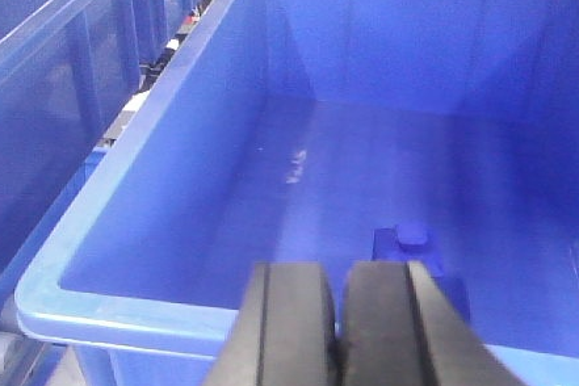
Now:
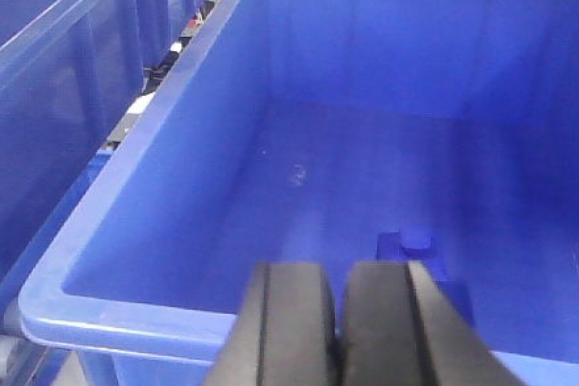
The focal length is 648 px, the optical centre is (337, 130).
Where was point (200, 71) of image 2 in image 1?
[196, 67]
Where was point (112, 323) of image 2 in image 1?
[109, 318]
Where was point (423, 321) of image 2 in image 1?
on the gripper
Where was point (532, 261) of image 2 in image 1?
[528, 257]
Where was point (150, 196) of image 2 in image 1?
[147, 192]
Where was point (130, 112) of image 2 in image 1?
[126, 109]
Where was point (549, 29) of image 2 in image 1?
[545, 25]
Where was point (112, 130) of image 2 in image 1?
[108, 128]
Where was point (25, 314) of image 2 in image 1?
[22, 309]
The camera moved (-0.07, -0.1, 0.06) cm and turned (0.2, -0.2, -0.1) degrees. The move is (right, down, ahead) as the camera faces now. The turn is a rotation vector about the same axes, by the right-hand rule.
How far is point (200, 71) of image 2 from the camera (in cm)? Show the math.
Match in image 1: (196, 67)
Lens distortion: small
Corrected for the turn = (196, 67) rotated by (-0.2, 0.2, 0.1) degrees = (199, 69)
Disparity in y = 69 - 71 = -2 px, too small to triangulate
Depth ≈ 46.5 cm
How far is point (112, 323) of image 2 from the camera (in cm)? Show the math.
Match in image 1: (109, 318)
Lens distortion: small
Corrected for the turn = (109, 318) rotated by (-0.2, 0.2, 0.1) degrees = (111, 320)
Disparity in y = 320 - 323 = -3 px, too small to triangulate
Depth ≈ 27.9 cm
